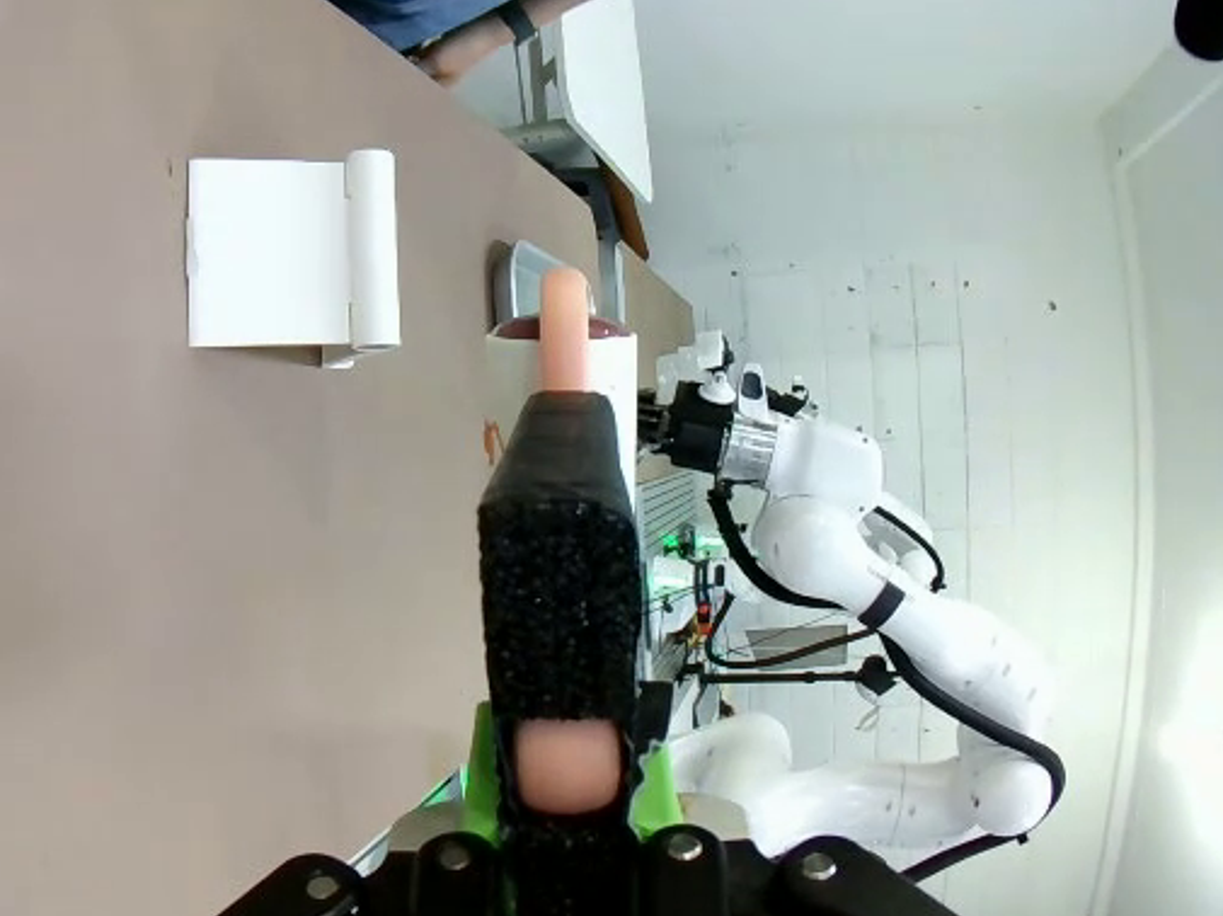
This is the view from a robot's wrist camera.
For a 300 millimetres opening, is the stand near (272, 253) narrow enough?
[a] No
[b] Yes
[b] Yes

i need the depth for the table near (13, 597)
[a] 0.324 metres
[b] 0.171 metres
[a] 0.324 metres

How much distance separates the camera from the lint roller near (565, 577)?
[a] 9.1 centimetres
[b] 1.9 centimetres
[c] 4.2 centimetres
[a] 9.1 centimetres

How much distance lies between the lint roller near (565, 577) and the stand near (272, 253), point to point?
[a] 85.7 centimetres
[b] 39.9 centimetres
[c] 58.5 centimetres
[b] 39.9 centimetres

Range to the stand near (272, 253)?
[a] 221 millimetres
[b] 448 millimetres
[b] 448 millimetres

